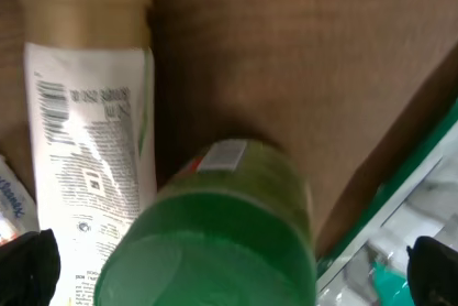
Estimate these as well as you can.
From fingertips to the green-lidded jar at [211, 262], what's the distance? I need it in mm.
6 millimeters.
